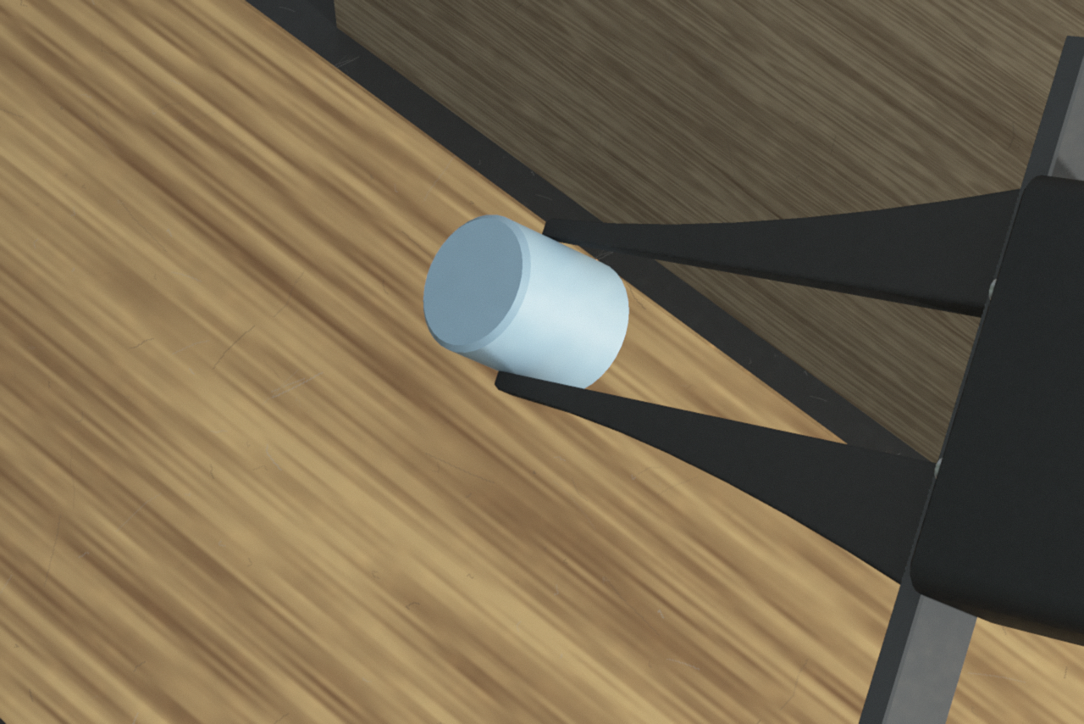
- Let me know the depth of the cylinder at (525, 303). (in centimeters) Reply in plain English.
- It's roughly 67.3 centimetres from the lens.
- Pixel (1004, 622) and pixel (703, 137): which is further from the camera? Reply in plain English.
- The more distant is pixel (703, 137).
- Estimate depth: pixel (219, 100). (in centimeters) Reply in plain English.
- Its depth is about 96.6 centimetres.
- In the actual world, pixel (219, 100) is how far from the cylinder at (525, 303) (centimeters)? Reply in plain English.
- 31.4 centimetres
- Please verify whether the lens is less than 84 centimetres from pixel (833, 6). Write 1 for yes and 0 for no.
- 0
- Find the distance between pixel (1007, 195) and the camera. (in centimeters) Reply in plain English.
- Estimated at 61.0 centimetres.
- Estimate how far from the lens pixel (978, 367) is. (in centimeters) Reply in plain English.
- Roughly 59.0 centimetres from the viewpoint.
- I need to know if pixel (916, 238) is closer than 100 centimetres to the camera. Write 1 for yes and 0 for no.
- 1
